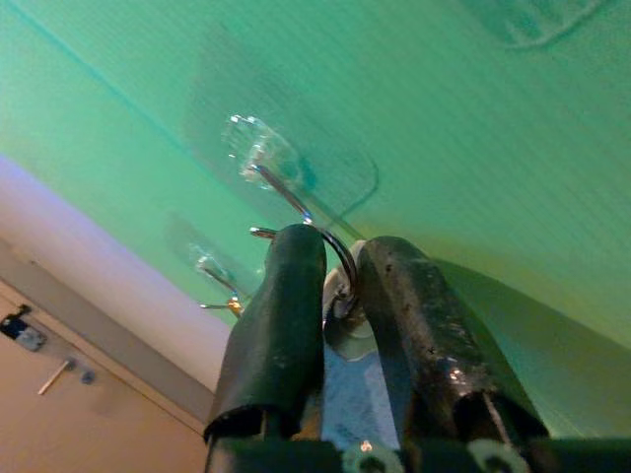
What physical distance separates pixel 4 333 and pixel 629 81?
42.27 inches

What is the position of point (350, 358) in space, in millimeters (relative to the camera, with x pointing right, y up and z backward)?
(9, -32, -98)

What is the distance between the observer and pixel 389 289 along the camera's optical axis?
0.260 feet

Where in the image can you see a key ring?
(343, 257)

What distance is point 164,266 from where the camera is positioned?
0.873ft

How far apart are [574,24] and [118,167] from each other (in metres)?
0.197

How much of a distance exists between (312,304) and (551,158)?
5.6 cm

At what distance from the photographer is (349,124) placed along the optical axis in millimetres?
97

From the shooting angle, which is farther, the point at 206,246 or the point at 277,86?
the point at 206,246

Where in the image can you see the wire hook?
(286, 197)

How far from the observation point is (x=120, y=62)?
13.7cm

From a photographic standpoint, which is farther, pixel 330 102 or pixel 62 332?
pixel 62 332

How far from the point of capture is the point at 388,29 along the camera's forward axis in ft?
0.254

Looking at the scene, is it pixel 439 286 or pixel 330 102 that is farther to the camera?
pixel 330 102

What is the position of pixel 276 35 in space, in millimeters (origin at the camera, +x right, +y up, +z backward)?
(-9, 45, -91)

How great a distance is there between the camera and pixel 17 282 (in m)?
0.847

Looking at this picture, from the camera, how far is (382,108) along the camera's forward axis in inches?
3.52

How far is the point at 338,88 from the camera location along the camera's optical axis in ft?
0.301

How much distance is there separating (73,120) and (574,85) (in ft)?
0.678
